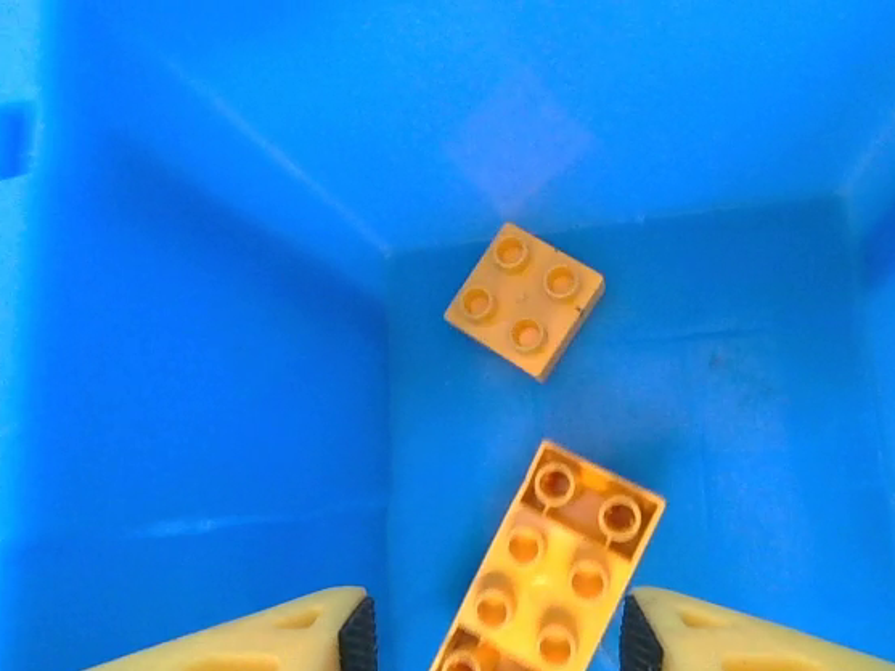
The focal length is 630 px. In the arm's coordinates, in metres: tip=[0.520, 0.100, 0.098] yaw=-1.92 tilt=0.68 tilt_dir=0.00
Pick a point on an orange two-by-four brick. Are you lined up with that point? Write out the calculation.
Orange two-by-four brick: pixel (547, 602)
Spot straight below the gripper: (561, 572)
Gap right in the image ~ -0.003 m
Gap up in the image ~ -0.006 m
Image right, in the arm's axes = (cos(yaw), sin(yaw)) = (cos(-1.92), sin(-1.92)) = (-0.342, -0.940)
Image up, in the arm's axes = (-sin(yaw), cos(yaw)) = (0.940, -0.342)
Move = gap right * image right + gap up * image up = -0.003 * (-0.342, -0.940) + (-0.006) * (0.940, -0.342) = (-0.005, 0.005) m
Goal = tip + move = (0.520, 0.100) + (-0.005, 0.005) = (0.515, 0.105) m
Distance to move = sqrt((-0.005)**2 + 0.005**2) = 0.007 m
Lined up (within 0.02 m)? 0.007 < 0.02, so yes
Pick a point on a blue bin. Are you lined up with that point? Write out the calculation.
Blue bin: pixel (185, 402)
Spot straight below the gripper: (561, 572)
Gap right in the image ~ -0.049 m
Gap up in the image ~ 0.033 m
Image right, in the arm's axes = (cos(yaw), sin(yaw)) = (cos(-1.92), sin(-1.92)) = (-0.342, -0.940)
Image up, in the arm's axes = (-sin(yaw), cos(yaw)) = (0.940, -0.342)
Move = gap right * image right + gap up * image up = -0.049 * (-0.342, -0.940) + 0.033 * (0.940, -0.342) = (0.048, 0.035) m
Goal = tip + move = (0.520, 0.100) + (0.048, 0.035) = (0.568, 0.135) m
Distance to move = sqrt(0.048**2 + 0.035**2) = 0.059 m
Lined up (within 0.02 m)? 0.059 >= 0.02, so no
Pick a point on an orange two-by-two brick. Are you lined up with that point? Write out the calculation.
Orange two-by-two brick: pixel (524, 300)
Spot straight below the gripper: (561, 572)
Gap right in the image ~ -0.010 m
Gap up in the image ~ 0.068 m
Image right, in the arm's axes = (cos(yaw), sin(yaw)) = (cos(-1.92), sin(-1.92)) = (-0.342, -0.940)
Image up, in the arm's axes = (-sin(yaw), cos(yaw)) = (0.940, -0.342)
Move = gap right * image right + gap up * image up = -0.010 * (-0.342, -0.940) + 0.068 * (0.940, -0.342) = (0.067, -0.014) m
Goal = tip + move = (0.520, 0.100) + (0.067, -0.014) = (0.587, 0.086) m
Distance to move = sqrt(0.067**2 + (-0.014)**2) = 0.068 m
Lined up (within 0.02 m)? 0.068 >= 0.02, so no
